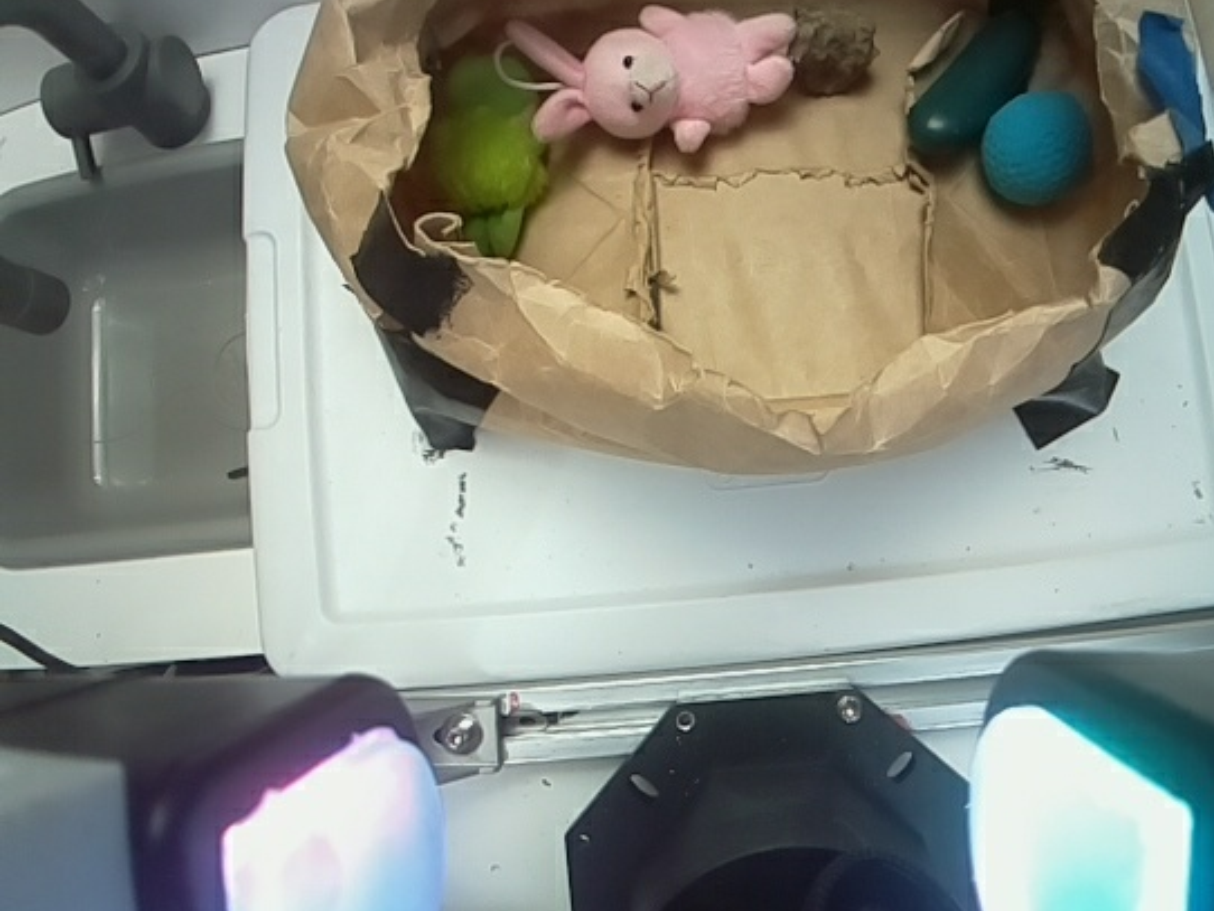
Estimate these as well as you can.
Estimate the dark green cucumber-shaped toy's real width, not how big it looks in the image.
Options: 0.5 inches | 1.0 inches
1.0 inches
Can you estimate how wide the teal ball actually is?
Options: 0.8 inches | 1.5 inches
1.5 inches
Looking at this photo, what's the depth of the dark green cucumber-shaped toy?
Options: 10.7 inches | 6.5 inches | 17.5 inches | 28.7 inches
10.7 inches
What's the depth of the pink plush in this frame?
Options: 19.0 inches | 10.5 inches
10.5 inches
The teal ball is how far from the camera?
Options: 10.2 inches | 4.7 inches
10.2 inches
